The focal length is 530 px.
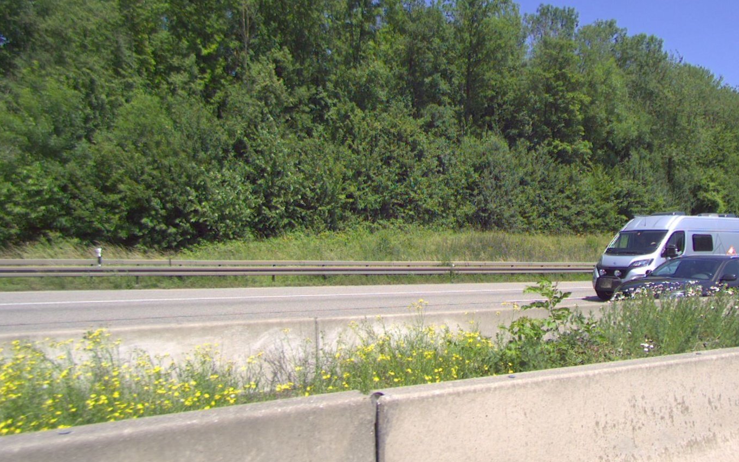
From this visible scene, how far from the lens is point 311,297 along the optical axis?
13.8 m

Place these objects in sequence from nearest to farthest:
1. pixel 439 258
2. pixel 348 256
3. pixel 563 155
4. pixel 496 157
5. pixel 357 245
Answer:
pixel 348 256 → pixel 439 258 → pixel 357 245 → pixel 496 157 → pixel 563 155

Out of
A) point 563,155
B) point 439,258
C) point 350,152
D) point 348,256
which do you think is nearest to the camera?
point 348,256

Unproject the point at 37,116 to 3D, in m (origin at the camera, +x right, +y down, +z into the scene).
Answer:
(-14.67, -4.87, 25.31)

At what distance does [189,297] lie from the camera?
45.8 ft

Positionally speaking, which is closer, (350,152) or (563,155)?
(350,152)

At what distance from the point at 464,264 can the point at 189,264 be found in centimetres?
1191

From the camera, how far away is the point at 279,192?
28123 mm

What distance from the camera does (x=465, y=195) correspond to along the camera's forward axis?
34436 mm

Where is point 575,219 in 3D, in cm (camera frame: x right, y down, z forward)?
(1503, -83, 3771)

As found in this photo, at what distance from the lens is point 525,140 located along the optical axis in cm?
4108

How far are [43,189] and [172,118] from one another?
25.2ft

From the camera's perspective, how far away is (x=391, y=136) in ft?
109

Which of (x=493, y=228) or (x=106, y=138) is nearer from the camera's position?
(x=106, y=138)

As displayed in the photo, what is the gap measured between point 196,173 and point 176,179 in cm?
89

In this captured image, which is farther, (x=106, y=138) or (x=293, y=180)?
(x=293, y=180)

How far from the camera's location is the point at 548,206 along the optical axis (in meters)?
38.8

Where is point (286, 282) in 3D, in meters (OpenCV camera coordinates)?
(-3.01, 1.81, 19.85)

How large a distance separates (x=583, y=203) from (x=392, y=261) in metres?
21.5

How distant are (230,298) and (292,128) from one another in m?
20.6

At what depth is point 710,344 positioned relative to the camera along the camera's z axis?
373 centimetres

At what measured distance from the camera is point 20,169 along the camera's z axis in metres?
24.3

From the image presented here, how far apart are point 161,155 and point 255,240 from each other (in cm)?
536
